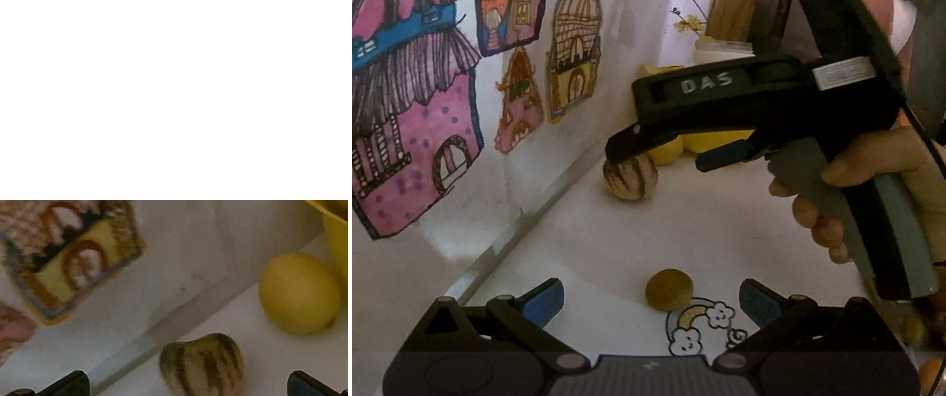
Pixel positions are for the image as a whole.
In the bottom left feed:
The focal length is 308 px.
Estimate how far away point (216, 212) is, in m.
0.204
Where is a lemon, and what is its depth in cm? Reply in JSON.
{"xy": [300, 293], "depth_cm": 18.8}
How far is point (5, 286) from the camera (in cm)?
14.9
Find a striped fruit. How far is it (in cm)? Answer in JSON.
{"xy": [201, 369], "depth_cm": 17.3}
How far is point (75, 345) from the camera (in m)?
0.189
